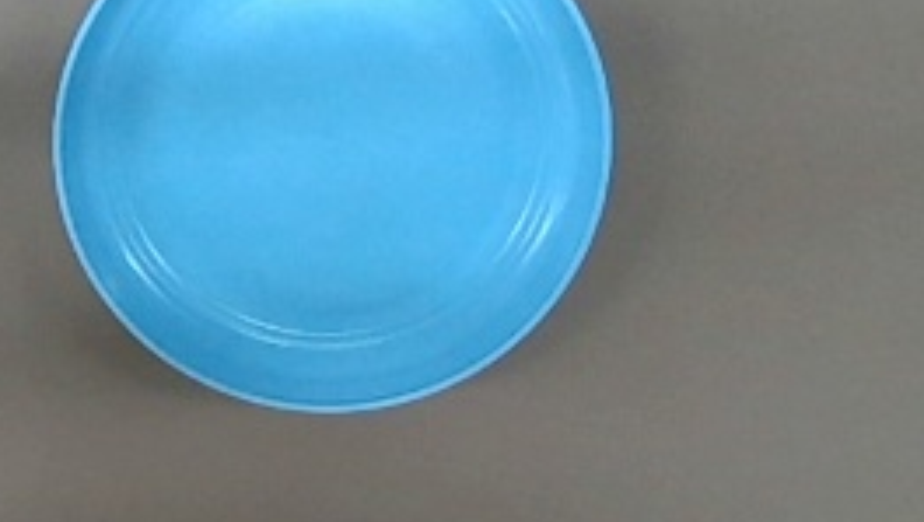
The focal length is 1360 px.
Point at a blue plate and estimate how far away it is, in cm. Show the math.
Pixel: (337, 113)
Edges: (57, 140), (610, 140)
Apparent span = 610 - 57 = 553 px
True span ~ 19.6 cm
Distance from the camera = focal length * true span / apparent span = 1360 * 19.6 / 553 = 48.2 cm
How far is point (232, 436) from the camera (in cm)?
54.0
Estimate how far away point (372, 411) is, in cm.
53.7
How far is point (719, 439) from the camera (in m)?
0.541
